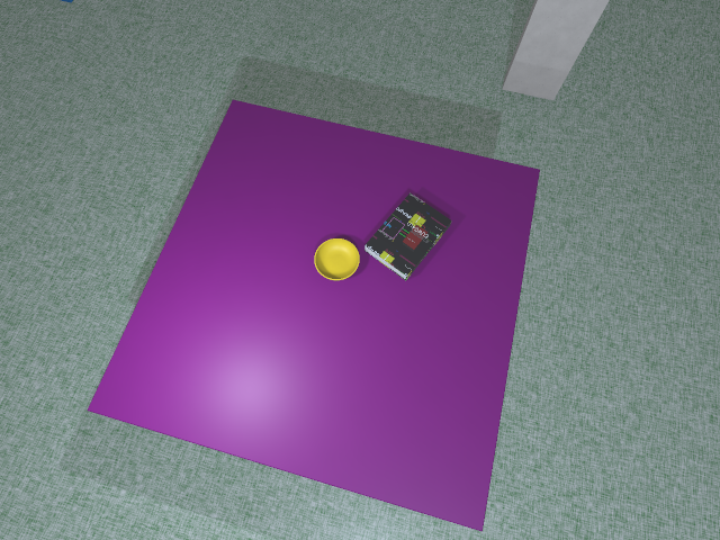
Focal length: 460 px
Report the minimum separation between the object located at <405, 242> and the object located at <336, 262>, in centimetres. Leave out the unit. 2.0
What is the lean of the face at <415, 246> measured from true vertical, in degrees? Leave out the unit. 90
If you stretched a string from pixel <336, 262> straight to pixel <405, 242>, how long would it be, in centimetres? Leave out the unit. 18.0
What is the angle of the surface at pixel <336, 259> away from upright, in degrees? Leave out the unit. 90
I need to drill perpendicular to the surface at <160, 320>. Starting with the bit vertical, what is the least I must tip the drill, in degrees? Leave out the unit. 0
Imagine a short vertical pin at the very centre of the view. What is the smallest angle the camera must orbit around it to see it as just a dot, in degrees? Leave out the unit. 21
